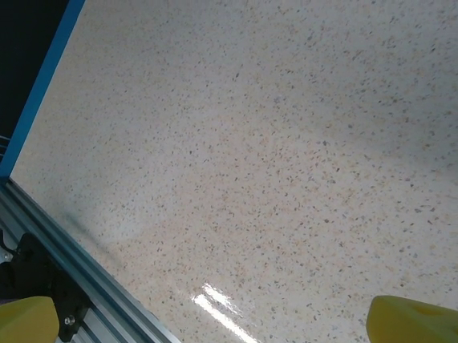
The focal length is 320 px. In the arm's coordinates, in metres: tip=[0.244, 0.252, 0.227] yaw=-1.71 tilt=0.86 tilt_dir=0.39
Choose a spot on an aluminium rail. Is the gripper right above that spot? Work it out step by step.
Aluminium rail: at (109, 305)
Spot straight below the gripper: (336, 286)
Error right in the picture ≈ -0.282 m
Error up in the picture ≈ -0.026 m
Picture right, in the arm's axes = (cos(yaw), sin(yaw)) = (cos(-1.71), sin(-1.71)) = (-0.139, -0.990)
Picture up, in the arm's axes = (-sin(yaw), cos(yaw)) = (0.990, -0.139)
Move = error right * picture right + error up * picture up = -0.282 * (-0.139, -0.990) + (-0.026) * (0.990, -0.139) = (0.013, 0.283) m
New position = tip + move = (0.244, 0.252) + (0.013, 0.283) = (0.257, 0.535) m
Distance to move = sqrt(0.013^2 + 0.283^2) = 0.283 m
Lined up (within 0.02 m)? 0.283 >= 0.02, so no
